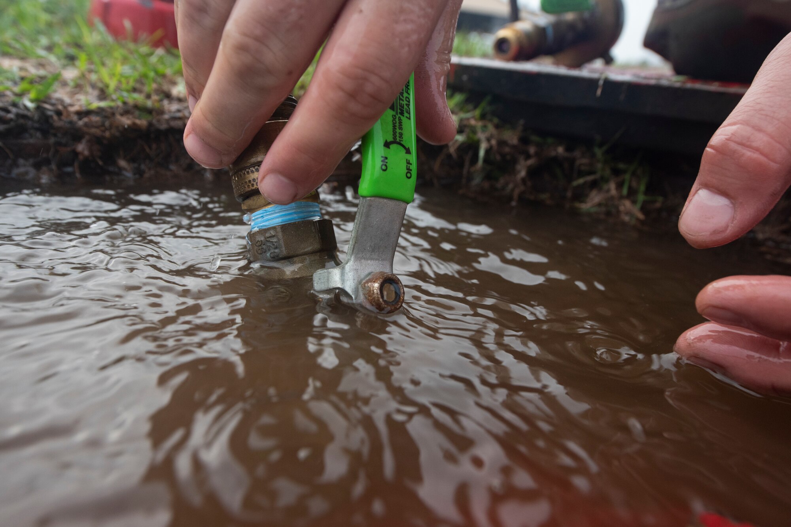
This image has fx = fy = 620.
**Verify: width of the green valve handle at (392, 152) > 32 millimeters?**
Nope

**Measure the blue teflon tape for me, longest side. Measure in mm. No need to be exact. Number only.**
25

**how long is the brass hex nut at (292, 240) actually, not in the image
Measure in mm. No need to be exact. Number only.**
31

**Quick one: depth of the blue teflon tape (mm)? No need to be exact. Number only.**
216

